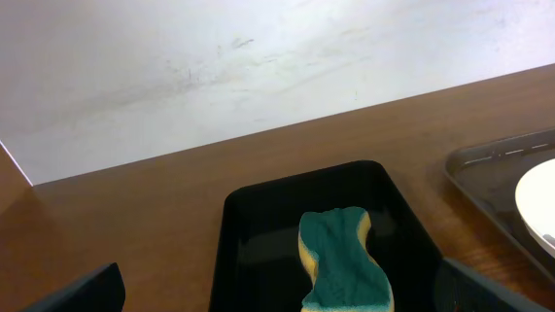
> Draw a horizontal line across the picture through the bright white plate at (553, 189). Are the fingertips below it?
yep
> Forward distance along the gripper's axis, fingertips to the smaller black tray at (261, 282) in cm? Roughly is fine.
16
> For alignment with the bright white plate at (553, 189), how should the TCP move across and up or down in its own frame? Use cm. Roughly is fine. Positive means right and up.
27, -9
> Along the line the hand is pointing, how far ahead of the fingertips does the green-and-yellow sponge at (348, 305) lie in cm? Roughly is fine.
9
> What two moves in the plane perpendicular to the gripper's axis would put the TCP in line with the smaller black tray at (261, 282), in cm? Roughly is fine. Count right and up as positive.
-2, -17
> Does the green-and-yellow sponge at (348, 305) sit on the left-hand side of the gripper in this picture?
nope
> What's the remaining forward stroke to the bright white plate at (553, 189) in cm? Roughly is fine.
20
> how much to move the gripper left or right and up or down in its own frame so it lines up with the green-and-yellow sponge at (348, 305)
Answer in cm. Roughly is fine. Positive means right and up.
5, -12
